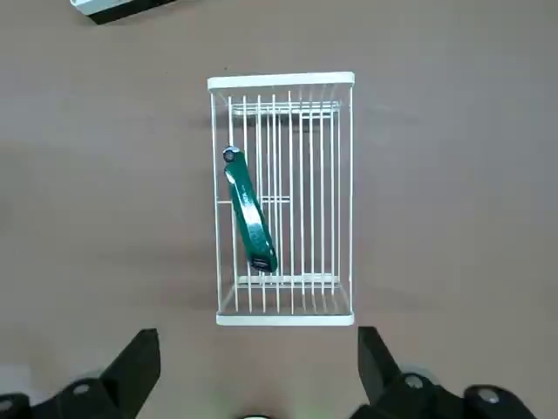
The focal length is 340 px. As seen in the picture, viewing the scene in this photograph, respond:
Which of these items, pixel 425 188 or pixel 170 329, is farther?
pixel 170 329

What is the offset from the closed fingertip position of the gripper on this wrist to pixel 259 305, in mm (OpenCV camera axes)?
(-29, 113, 448)

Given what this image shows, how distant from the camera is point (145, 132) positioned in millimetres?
593

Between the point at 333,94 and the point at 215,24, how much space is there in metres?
0.23

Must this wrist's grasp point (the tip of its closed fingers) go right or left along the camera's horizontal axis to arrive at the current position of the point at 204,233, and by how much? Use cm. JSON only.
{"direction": "left", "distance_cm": 12.7}

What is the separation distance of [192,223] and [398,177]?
1.210 feet

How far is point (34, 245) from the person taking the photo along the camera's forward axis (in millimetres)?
622

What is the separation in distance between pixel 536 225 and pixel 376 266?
0.921ft

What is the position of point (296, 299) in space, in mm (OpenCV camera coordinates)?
(30, 158, 601)

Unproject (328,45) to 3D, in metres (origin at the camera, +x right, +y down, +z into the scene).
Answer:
(0.081, -0.278, 0.565)

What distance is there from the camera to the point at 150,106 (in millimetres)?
589

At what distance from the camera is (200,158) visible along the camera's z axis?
23.34 inches

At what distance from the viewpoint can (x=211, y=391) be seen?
63.2cm

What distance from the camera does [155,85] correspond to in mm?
585

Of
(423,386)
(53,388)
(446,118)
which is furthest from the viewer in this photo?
(53,388)

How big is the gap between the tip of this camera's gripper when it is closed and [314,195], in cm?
44.7

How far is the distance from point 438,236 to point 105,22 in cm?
68.6

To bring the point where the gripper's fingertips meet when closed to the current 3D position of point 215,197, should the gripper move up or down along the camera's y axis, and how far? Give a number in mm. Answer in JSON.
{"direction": "up", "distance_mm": 73}

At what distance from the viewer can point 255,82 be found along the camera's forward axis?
1.317ft

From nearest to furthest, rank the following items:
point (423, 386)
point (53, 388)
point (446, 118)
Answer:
point (423, 386), point (446, 118), point (53, 388)

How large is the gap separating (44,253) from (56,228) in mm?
55

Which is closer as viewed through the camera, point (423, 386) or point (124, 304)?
point (423, 386)

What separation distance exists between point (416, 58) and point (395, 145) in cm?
14.7

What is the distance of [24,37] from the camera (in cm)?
58.8

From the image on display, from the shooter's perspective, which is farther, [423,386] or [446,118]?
[446,118]

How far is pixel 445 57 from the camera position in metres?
0.56

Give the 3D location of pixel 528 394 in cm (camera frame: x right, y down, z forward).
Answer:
(44.5, 32.9, 60.2)
